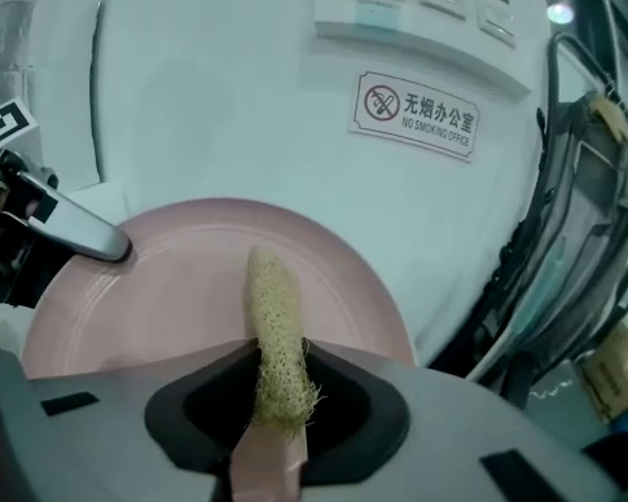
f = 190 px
In the real scene, the surface at <302, 206> and the surface at <115, 155> are separated by 21.3 in, point to point.
Between the surface at <137, 211> and the surface at <377, 133>, the more distant from the lens is the surface at <137, 211>.
Relative to the camera, the surface at <131, 92> sits at a depth of 10.3 in.
